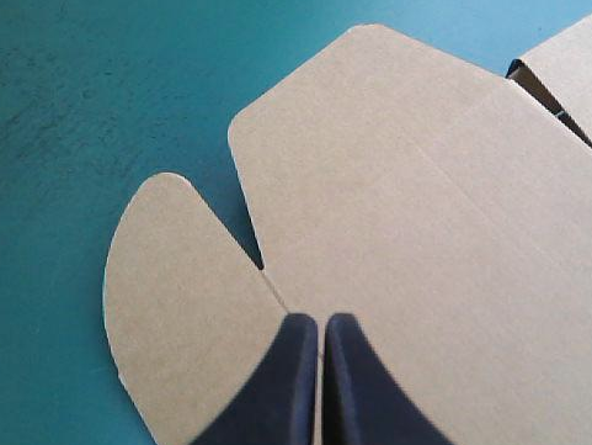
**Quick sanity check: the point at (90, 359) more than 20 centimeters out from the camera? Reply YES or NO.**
YES

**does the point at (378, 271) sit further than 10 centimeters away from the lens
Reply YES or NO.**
YES

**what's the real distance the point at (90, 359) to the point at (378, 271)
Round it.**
around 17 centimeters

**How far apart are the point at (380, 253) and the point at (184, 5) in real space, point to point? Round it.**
around 31 centimeters

